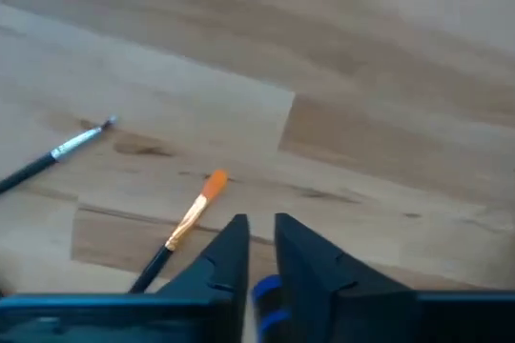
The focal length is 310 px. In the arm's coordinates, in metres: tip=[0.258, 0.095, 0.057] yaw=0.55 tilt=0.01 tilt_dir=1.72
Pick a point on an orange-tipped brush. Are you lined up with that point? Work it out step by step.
Orange-tipped brush: pixel (215, 185)
Where the gripper would land: (255, 162)
Gap right in the picture: about -0.023 m
Gap up in the picture: about -0.013 m
Picture right, in the arm's axes = (cos(yaw), sin(yaw)) = (cos(0.55), sin(0.55)) = (0.853, 0.523)
Picture up, in the arm's axes = (-sin(yaw), cos(yaw)) = (-0.523, 0.853)
Move = gap right * picture right + gap up * picture up = -0.023 * (0.853, 0.523) + (-0.013) * (-0.523, 0.853) = (-0.013, -0.023) m
Target = tip + move = (0.258, 0.095) + (-0.013, -0.023) = (0.245, 0.072) m
Distance to move = sqrt((-0.013)^2 + (-0.023)^2) = 0.026 m
Lined up (within 0.02 m)? 0.026 >= 0.02, so no
